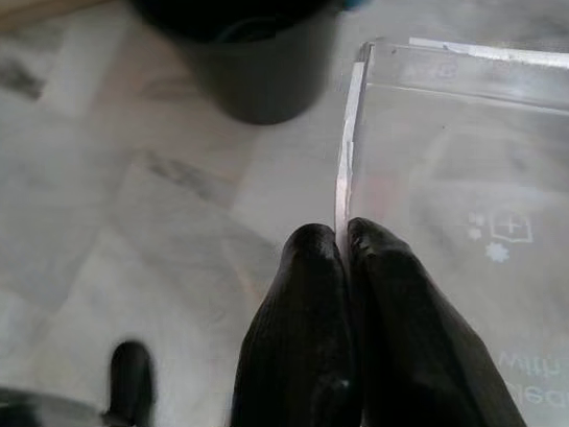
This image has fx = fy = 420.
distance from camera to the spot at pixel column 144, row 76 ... 0.82 m.
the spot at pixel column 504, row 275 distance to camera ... 0.12 m.
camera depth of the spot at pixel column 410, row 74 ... 0.13 m.
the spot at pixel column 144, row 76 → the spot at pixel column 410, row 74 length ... 0.79 m.
